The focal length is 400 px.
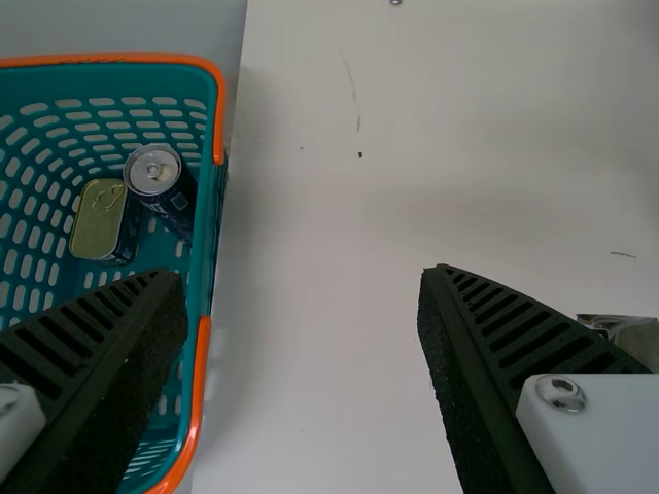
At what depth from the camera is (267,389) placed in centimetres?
32.2

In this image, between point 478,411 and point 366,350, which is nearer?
point 478,411

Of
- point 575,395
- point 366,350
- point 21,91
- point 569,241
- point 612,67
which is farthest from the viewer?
point 612,67

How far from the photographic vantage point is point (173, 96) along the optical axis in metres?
0.408

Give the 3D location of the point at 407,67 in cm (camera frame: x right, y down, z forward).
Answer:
(8.3, -18.5, 42.7)

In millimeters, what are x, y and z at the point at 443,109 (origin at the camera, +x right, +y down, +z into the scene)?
(117, -134, 410)

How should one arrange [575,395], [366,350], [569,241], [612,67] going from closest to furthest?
1. [575,395]
2. [366,350]
3. [569,241]
4. [612,67]

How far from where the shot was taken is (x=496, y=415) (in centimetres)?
6.9

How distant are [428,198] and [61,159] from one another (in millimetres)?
424

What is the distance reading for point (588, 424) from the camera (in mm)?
60

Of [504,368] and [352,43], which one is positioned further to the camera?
[352,43]

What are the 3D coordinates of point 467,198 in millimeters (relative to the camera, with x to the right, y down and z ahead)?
(131, -40, 378)

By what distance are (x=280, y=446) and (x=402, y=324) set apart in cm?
13.6

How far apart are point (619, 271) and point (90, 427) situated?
41.6 cm

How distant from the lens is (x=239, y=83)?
1.380ft

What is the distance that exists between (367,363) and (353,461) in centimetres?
7.3

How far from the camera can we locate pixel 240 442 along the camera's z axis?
12.17 inches

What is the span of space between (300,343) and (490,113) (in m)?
0.296

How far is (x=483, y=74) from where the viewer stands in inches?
16.73

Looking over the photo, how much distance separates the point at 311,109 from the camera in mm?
409

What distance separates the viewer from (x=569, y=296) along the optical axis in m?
0.348

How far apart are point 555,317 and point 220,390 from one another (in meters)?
0.291

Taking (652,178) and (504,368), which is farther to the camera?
(652,178)
